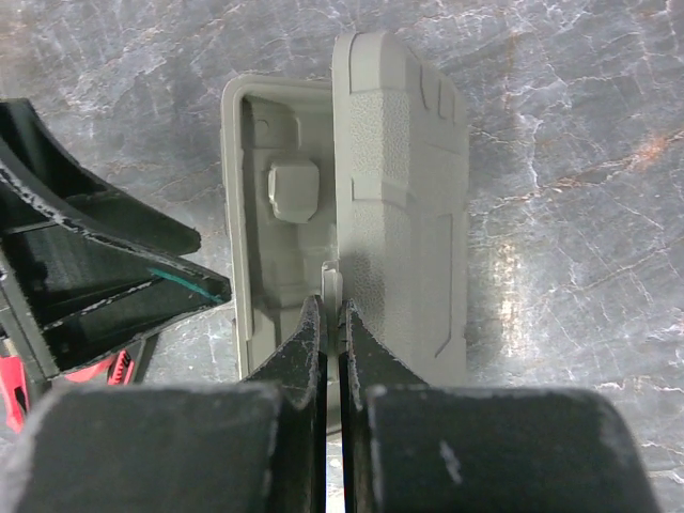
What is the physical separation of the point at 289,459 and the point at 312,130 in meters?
0.196

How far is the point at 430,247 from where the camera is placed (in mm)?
182

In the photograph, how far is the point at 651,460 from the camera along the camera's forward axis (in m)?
0.256

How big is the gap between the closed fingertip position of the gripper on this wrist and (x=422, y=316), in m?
0.046

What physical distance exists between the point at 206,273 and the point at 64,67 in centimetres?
25.4

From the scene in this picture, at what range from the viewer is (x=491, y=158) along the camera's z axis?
10.07 inches

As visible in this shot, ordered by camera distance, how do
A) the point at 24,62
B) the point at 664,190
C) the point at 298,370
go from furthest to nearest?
1. the point at 24,62
2. the point at 664,190
3. the point at 298,370

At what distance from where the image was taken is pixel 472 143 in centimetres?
25.7

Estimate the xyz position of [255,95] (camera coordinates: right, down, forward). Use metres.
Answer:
(-0.039, -0.076, 0.195)

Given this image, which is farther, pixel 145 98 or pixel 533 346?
pixel 145 98

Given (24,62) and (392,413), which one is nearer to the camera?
(392,413)

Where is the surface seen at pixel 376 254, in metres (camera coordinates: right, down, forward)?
(0.013, -0.001, 0.155)

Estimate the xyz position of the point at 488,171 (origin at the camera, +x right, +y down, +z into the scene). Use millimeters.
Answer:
(92, -53, 257)

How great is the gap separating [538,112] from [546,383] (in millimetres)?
168

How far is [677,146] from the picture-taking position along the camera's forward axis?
0.230 meters

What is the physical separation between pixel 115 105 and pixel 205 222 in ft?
0.381

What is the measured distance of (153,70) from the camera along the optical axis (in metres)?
0.307

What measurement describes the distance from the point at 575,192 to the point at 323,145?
152 millimetres

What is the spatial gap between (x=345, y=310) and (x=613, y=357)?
21.3 cm

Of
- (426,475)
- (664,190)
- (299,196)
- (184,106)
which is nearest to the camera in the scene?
(426,475)

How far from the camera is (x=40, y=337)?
0.159 meters

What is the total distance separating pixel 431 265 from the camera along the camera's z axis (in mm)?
184

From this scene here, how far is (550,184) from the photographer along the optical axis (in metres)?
0.249

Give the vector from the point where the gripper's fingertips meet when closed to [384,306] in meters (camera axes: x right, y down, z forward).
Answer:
(0.019, 0.000, 0.007)

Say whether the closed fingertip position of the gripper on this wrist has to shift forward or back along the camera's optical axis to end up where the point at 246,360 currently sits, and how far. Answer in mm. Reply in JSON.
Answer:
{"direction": "forward", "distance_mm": 56}

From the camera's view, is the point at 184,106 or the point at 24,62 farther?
the point at 24,62

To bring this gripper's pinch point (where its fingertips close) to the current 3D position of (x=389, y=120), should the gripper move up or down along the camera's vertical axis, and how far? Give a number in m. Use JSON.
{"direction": "up", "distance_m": 0.068}
